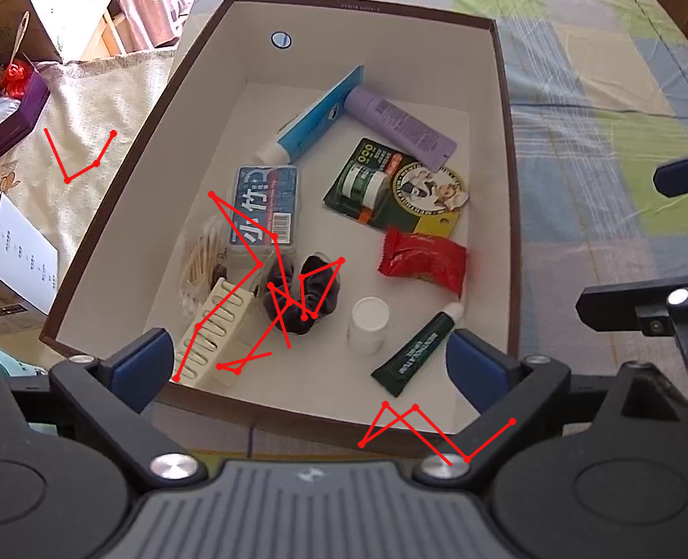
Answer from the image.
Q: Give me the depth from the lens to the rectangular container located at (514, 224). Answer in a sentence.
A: Seen from the camera, the rectangular container located at (514, 224) lies at a depth of 256 mm.
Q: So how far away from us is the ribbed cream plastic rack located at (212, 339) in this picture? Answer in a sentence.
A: The camera sees the ribbed cream plastic rack located at (212, 339) at a depth of 295 mm.
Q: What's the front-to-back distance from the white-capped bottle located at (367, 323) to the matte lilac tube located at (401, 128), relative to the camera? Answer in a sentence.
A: Measured from the camera, the matte lilac tube located at (401, 128) sits behind the white-capped bottle located at (367, 323) by 112 mm.
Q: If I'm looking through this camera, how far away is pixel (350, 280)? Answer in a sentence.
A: Pixel (350, 280) lies at roughly 364 mm from the camera.
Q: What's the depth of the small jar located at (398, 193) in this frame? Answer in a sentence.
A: The distance from the camera to the small jar located at (398, 193) comes out to 398 mm.
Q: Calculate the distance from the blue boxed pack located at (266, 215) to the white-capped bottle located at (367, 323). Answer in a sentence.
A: The distance of the blue boxed pack located at (266, 215) from the white-capped bottle located at (367, 323) is about 121 mm.
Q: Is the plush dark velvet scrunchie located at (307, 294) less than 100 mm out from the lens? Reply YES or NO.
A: NO
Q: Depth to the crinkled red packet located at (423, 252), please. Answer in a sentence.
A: The camera is separated from the crinkled red packet located at (423, 252) by 338 mm.
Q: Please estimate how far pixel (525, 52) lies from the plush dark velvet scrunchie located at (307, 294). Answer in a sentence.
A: As the crow flies, pixel (525, 52) to the plush dark velvet scrunchie located at (307, 294) is 424 mm.
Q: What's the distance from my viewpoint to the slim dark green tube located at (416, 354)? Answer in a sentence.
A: Seen from the camera, the slim dark green tube located at (416, 354) lies at a depth of 326 mm.
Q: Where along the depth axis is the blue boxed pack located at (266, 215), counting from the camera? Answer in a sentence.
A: The distance between the lens and the blue boxed pack located at (266, 215) is 351 mm.
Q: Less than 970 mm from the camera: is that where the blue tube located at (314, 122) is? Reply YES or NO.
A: YES
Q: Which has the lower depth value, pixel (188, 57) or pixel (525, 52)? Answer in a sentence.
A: Of pixel (188, 57) and pixel (525, 52), the one in front from the camera's view is pixel (188, 57).
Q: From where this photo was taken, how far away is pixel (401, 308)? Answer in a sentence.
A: The picture puts pixel (401, 308) at a depth of 353 mm.
